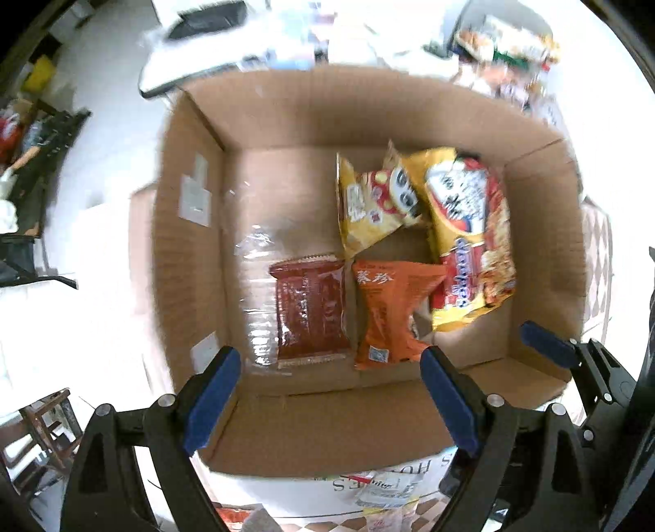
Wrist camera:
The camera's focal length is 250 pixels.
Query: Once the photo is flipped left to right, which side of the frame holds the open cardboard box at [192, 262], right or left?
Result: right
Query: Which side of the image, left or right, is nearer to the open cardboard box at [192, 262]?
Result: left
